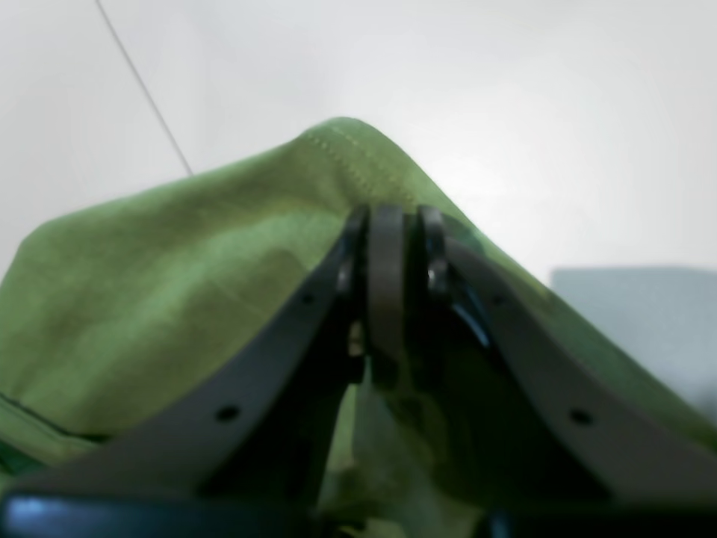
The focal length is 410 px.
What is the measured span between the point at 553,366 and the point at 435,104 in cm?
7.8

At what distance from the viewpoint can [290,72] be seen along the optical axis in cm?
12.7

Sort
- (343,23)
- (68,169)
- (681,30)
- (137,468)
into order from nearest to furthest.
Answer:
1. (137,468)
2. (681,30)
3. (343,23)
4. (68,169)

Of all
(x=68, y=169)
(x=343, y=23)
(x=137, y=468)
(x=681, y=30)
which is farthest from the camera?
(x=68, y=169)

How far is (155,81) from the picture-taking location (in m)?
0.148

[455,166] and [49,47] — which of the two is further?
[49,47]

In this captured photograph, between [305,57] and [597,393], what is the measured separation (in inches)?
4.66

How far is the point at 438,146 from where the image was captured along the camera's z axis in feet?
0.366

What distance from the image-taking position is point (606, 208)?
9.6cm

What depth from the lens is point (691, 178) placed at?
88 mm

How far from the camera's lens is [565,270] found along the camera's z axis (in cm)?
10.1

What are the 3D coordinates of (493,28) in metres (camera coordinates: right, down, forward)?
(0.036, -0.063, 0.104)

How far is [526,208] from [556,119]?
2.3 cm

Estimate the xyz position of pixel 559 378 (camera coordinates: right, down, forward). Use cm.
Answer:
(3.1, 1.7, 6.0)

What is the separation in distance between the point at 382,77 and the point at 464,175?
0.121ft

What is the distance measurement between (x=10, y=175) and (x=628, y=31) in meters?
0.222

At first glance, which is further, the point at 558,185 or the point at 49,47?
the point at 49,47

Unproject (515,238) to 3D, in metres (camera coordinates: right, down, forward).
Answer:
(0.042, -0.008, 0.106)

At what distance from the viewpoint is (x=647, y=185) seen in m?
0.092

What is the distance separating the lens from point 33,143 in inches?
6.78

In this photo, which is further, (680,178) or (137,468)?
(680,178)

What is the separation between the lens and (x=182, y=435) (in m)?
0.055

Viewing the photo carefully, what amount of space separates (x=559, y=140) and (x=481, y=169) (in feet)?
0.067
